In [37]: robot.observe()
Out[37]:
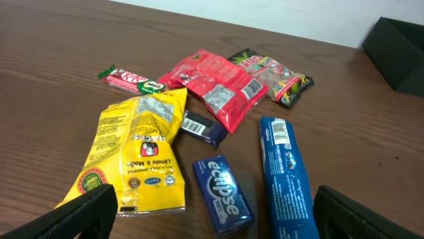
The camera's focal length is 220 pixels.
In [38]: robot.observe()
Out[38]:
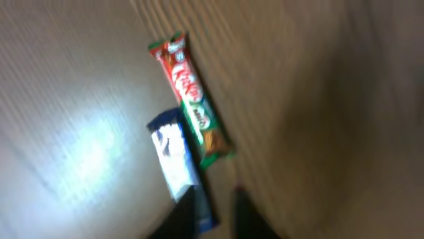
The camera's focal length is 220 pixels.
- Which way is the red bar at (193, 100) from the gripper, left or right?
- left
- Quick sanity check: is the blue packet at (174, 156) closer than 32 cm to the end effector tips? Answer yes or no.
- yes
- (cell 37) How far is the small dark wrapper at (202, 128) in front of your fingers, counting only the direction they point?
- 17.5 cm
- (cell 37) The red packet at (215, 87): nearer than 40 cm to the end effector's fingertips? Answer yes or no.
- yes
